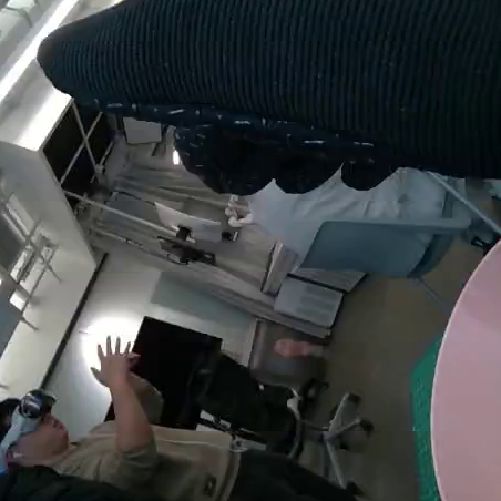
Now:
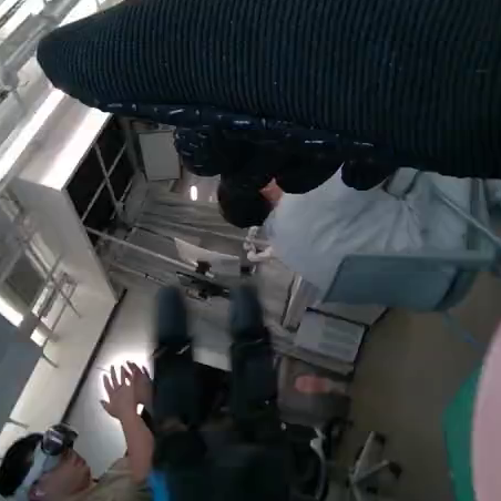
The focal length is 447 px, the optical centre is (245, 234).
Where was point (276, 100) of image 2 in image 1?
on the gripper
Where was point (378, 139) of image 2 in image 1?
on the gripper
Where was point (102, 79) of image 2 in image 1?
on the gripper
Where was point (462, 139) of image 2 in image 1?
on the gripper
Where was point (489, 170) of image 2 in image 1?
on the gripper
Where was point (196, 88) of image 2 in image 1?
on the gripper
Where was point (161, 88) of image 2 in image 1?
on the gripper
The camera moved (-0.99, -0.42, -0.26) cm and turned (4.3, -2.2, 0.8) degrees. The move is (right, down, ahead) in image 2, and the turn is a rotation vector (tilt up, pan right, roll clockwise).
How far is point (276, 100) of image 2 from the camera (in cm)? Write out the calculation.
Same point in image 1: it moves with the camera, so can't triangulate
Depth ≈ 7.8 cm
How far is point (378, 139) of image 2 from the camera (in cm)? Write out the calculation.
Same point in image 1: it moves with the camera, so can't triangulate
Depth ≈ 7.6 cm
